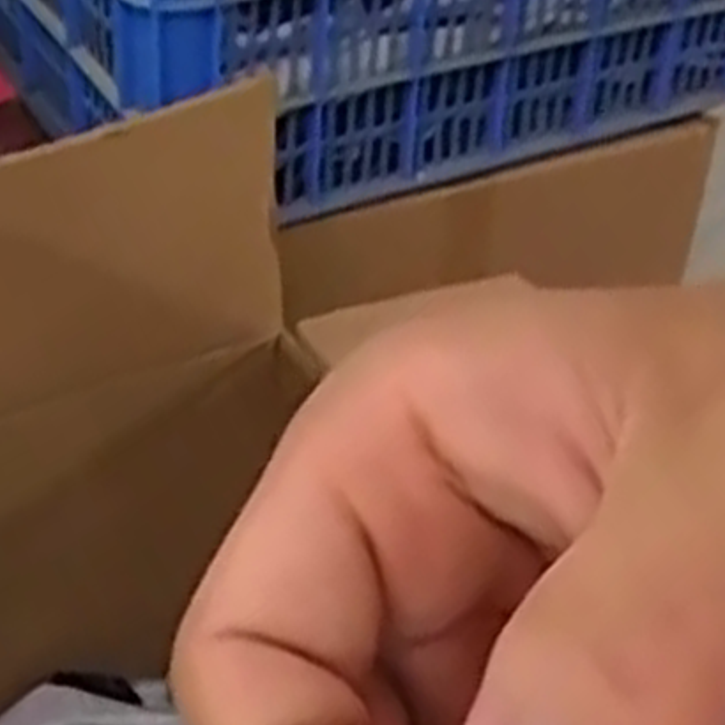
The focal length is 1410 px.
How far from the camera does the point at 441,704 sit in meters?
0.18

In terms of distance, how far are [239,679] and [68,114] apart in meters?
0.94

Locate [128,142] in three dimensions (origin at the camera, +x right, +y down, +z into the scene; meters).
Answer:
(-0.128, -0.120, 0.761)

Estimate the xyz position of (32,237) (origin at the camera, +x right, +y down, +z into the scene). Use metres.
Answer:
(-0.178, -0.067, 0.753)

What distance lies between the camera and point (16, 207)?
2.407 ft

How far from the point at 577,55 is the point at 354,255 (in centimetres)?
22.8

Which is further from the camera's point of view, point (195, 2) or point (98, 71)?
point (98, 71)

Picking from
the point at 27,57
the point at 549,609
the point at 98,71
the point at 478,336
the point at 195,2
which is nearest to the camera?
the point at 549,609

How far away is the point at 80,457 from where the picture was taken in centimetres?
85.5

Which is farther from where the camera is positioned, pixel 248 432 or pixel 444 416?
pixel 248 432

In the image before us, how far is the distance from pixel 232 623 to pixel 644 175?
1.00 meters

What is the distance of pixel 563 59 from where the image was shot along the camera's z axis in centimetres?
103.3

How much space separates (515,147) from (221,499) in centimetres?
34.3

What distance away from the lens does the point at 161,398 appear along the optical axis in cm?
87.1

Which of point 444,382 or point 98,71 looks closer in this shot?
point 444,382

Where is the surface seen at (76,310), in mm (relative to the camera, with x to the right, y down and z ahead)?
(-162, -30, 800)

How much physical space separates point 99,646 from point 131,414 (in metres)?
0.19

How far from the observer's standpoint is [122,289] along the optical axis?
81.4cm

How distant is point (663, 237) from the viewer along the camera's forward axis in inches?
45.19

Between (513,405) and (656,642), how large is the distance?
3.9 cm

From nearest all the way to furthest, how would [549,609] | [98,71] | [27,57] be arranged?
[549,609] → [98,71] → [27,57]

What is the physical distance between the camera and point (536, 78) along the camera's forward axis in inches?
40.51

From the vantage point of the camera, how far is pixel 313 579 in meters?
0.17
